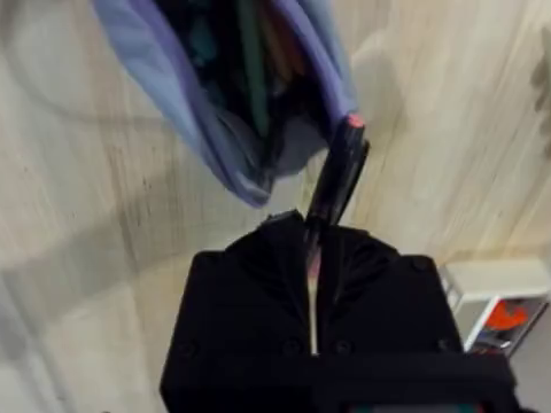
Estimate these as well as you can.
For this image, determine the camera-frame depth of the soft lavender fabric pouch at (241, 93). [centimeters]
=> around 24.3cm
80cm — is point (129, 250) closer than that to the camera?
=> yes
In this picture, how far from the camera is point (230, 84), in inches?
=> around 9.4in
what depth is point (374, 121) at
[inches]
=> around 11.7in
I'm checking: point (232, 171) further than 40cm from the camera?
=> no
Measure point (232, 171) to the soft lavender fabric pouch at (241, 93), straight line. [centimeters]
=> around 5.2cm
